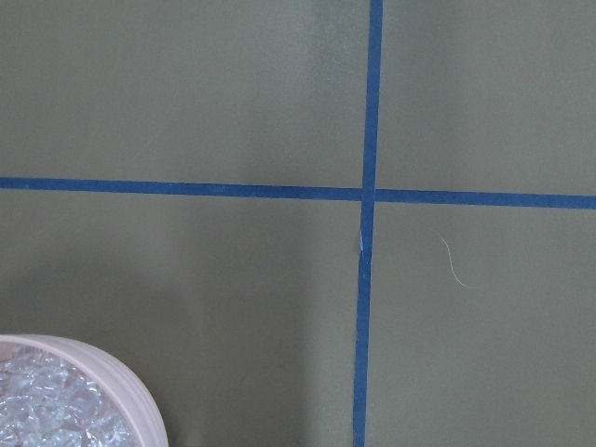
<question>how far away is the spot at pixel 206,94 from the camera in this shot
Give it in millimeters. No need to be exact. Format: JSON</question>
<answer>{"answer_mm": 358}</answer>
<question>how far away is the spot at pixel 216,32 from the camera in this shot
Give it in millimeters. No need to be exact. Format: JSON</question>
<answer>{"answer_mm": 359}</answer>
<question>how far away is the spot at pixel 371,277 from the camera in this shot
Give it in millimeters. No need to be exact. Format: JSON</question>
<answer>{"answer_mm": 341}</answer>
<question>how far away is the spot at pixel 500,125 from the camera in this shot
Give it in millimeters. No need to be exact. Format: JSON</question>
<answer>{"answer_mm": 335}</answer>
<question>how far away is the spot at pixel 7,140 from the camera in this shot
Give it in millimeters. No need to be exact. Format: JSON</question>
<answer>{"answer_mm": 373}</answer>
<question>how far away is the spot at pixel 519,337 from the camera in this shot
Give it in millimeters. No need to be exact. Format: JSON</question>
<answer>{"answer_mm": 329}</answer>
